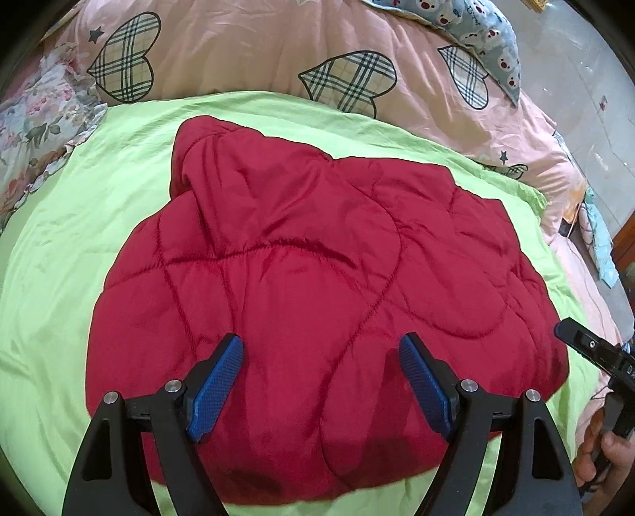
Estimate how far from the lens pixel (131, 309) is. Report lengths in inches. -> approx. 4.6 in
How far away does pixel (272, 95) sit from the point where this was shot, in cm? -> approx. 40.0 cm
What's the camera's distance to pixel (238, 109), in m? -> approx. 0.382 m
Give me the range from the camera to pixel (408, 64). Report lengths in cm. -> approx. 33.7 cm
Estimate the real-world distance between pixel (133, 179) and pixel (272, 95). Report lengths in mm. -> approx. 301 mm
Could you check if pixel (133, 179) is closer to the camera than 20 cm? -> no
